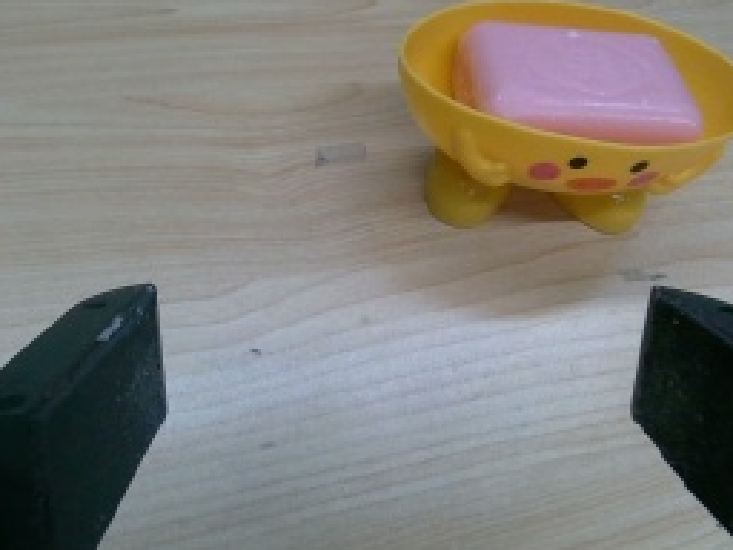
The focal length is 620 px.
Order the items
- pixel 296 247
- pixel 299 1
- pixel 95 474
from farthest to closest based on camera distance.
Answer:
pixel 299 1, pixel 296 247, pixel 95 474

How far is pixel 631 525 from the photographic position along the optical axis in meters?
0.186

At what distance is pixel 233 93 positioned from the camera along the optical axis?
25.9cm

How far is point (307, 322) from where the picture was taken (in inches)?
8.06

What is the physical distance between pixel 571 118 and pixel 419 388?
0.324 ft

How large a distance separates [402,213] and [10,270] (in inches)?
5.41

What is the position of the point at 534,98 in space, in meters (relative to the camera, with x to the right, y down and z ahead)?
(0.053, -0.056, 0.201)

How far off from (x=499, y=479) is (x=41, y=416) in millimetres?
152

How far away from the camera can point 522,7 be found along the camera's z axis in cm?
23.2

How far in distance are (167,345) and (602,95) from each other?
162mm

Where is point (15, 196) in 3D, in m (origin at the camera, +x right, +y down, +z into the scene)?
(-0.123, -0.028, 0.212)

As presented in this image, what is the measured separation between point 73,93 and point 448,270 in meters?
0.164

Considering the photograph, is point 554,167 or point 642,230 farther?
point 642,230

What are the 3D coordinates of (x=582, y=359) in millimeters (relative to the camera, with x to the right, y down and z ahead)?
(74, 29, 216)

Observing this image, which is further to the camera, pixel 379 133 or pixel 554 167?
pixel 379 133

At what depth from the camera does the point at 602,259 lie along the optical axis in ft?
0.797

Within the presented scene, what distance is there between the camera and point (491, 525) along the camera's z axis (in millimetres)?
179

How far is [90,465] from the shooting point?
0.072 m

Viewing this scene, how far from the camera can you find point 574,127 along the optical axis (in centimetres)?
20.3

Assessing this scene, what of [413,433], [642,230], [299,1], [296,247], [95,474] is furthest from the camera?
[299,1]

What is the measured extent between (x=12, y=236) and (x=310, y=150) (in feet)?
0.369

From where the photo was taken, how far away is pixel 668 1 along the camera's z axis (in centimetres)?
36.2

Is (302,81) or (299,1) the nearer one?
(302,81)
